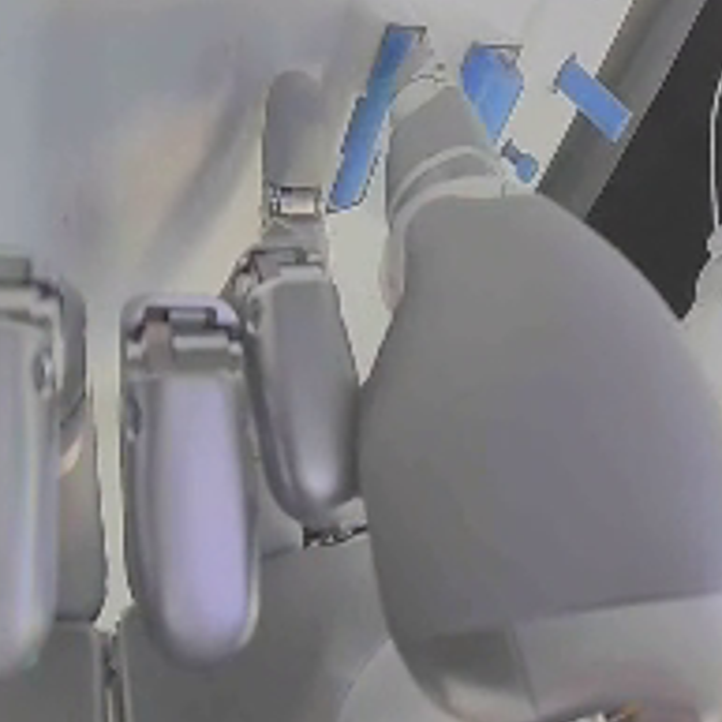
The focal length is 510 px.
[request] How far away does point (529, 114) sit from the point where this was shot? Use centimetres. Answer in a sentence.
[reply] The camera sees point (529, 114) at a depth of 25.6 cm.
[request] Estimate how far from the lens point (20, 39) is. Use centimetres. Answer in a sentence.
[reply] From the lens, point (20, 39) is about 7.1 cm away.
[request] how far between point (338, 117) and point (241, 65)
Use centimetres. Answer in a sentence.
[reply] The distance of point (338, 117) from point (241, 65) is about 4.2 cm.
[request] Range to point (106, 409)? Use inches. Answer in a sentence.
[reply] In this image, the depth of point (106, 409) is roughly 6.3 in.
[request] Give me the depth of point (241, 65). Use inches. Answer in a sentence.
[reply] From the lens, point (241, 65) is about 4.4 in away.
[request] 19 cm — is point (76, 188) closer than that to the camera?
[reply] Yes
